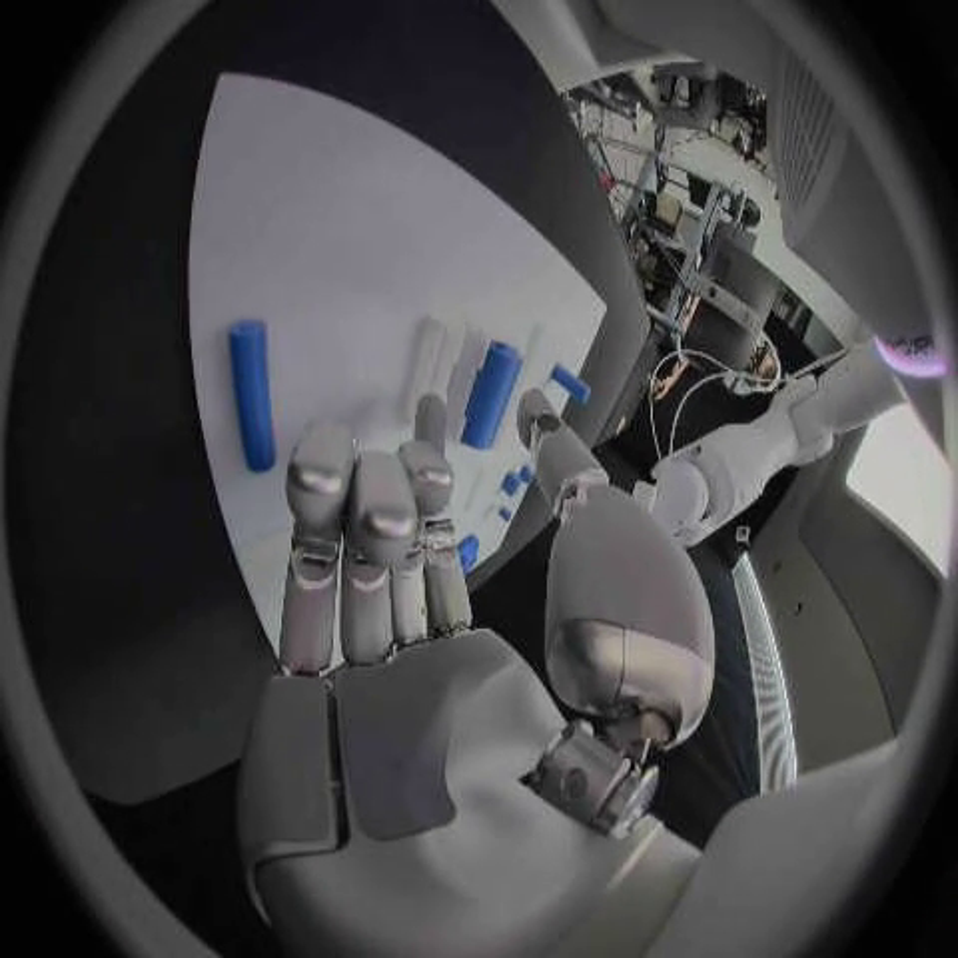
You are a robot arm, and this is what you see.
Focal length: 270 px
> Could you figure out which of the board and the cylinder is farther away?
The cylinder is further.
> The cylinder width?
2.7 centimeters wide.
